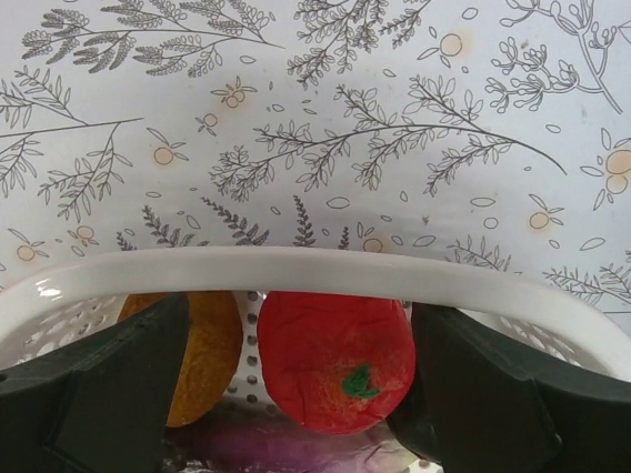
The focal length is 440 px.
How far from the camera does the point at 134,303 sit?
0.158 metres

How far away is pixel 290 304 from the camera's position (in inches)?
6.31

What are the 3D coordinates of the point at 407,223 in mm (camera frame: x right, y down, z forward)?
(43, -6, 205)

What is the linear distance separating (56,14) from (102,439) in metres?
0.181

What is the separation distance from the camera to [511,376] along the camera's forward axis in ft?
0.257

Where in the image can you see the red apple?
(331, 359)

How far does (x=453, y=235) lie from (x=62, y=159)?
0.186 m

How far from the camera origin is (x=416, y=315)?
0.475 ft

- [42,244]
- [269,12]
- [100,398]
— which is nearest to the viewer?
[100,398]

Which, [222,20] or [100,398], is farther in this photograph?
[222,20]

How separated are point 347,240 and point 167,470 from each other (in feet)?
0.478

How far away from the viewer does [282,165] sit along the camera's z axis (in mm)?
199

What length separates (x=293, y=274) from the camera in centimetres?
11.8

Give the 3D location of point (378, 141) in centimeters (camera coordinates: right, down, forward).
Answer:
(2.8, -4.2, 19.6)

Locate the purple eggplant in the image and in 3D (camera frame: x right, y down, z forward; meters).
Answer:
(270, 459), at (-0.023, 0.114, 0.219)

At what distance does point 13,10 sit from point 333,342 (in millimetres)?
193

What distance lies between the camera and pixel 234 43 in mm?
186

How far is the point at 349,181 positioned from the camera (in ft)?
0.658
